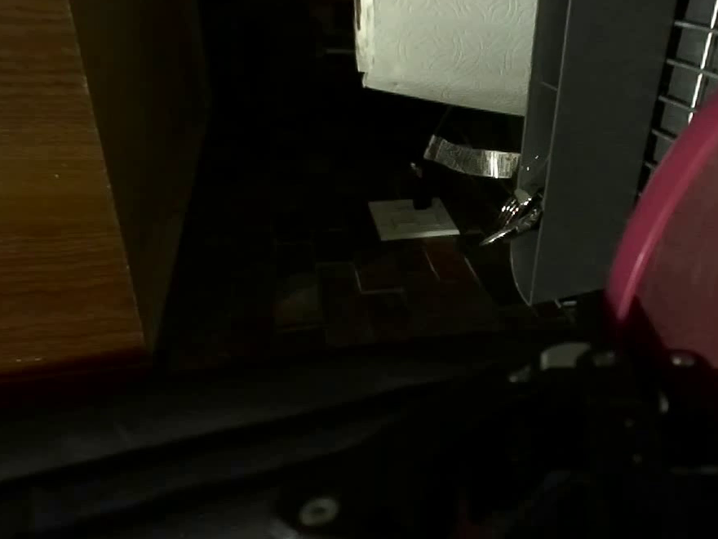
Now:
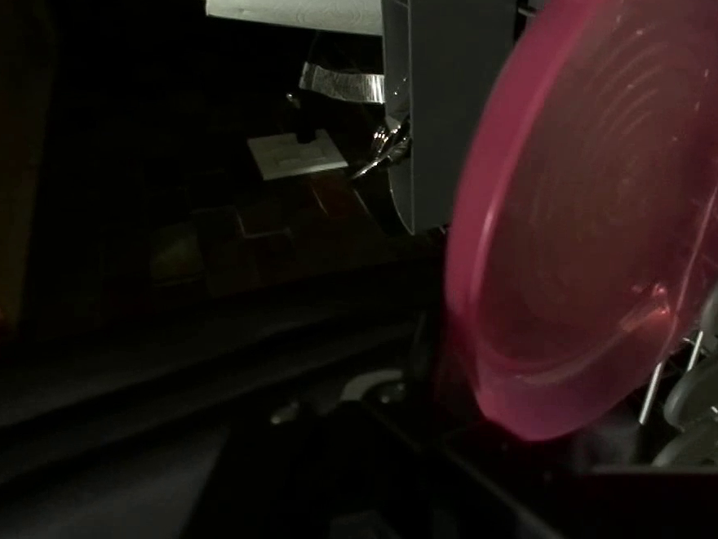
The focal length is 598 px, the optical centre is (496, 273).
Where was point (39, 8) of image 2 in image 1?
[202, 76]
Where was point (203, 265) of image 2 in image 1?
[321, 315]
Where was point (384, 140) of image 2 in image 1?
[513, 212]
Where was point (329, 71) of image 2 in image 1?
[453, 145]
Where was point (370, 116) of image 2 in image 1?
[480, 189]
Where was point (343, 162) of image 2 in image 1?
[456, 230]
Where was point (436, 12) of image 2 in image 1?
[583, 95]
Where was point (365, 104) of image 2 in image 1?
[478, 178]
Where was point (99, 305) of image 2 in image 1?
[225, 343]
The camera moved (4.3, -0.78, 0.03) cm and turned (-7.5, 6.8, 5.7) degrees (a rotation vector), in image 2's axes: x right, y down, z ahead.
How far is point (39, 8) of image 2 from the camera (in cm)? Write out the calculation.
In image 1: (202, 76)
Lens distortion: small
Corrected for the turn = (202, 76) rotated by (7.5, -6.8, -5.7) degrees = (63, 5)
Parallax in x = 63 - 39 = 24 px
Pixels from centre = 63 - 496 = -433 px
Depth = (focal length * move right - pixels from centre * move ahead) / parallax = (598 * 4.3 - (-433) * 0.03) / 24 = (2571.4 - (-12.99)) / 24 = 2584.39 / 24 = 107.7 cm
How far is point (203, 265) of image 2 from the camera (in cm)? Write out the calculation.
In image 1: (321, 315)
Lens distortion: small
Corrected for the turn = (321, 315) rotated by (7.5, -6.8, -5.7) degrees = (243, 258)
Parallax in x = 243 - 203 = 40 px
Pixels from centre = 243 - 496 = -253 px
Depth = (focal length * move right - pixels from centre * move ahead) / parallax = (598 * 4.3 - (-253) * 0.03) / 40 = (2571.4 - (-7.59)) / 40 = 2578.99 / 40 = 64.5 cm
